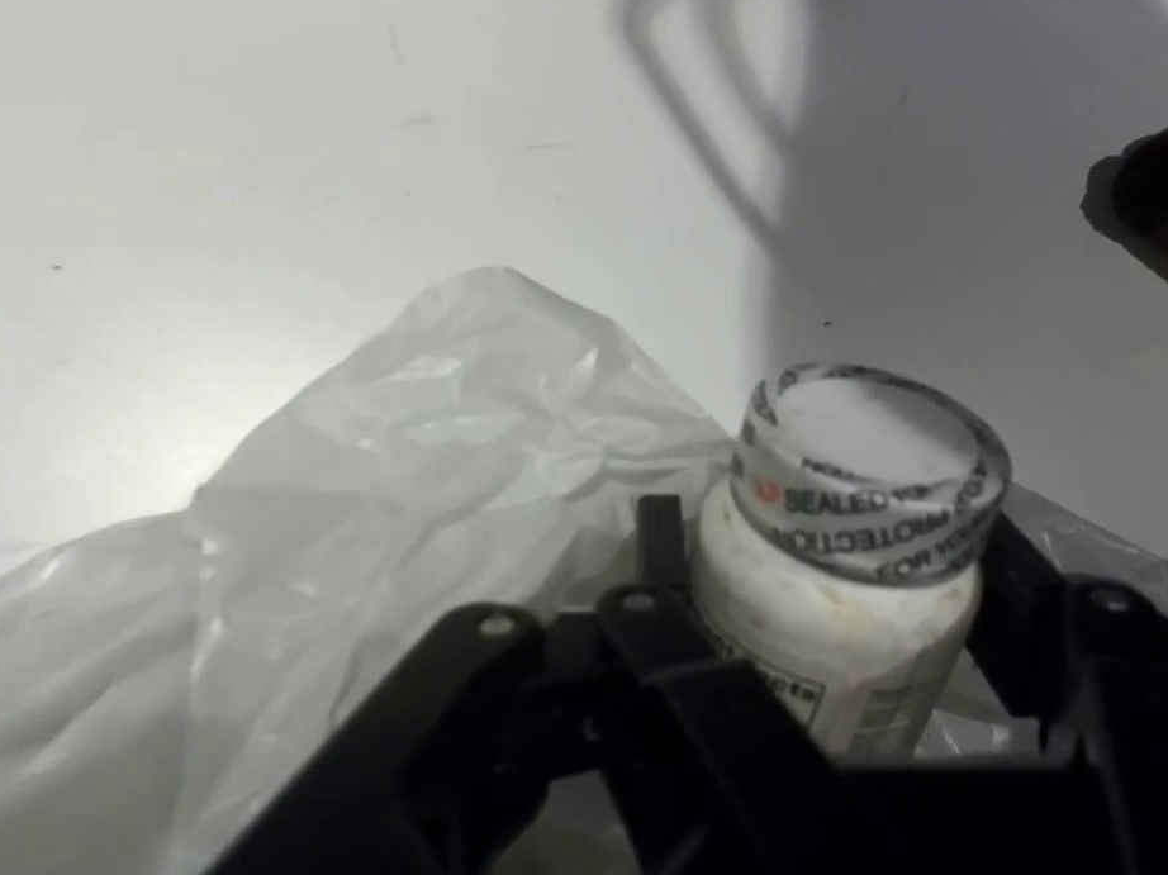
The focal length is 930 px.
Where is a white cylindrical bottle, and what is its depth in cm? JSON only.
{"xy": [849, 512], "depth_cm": 12.8}
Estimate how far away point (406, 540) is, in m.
0.202
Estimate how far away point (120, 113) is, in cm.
22.6
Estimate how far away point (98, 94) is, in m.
0.226
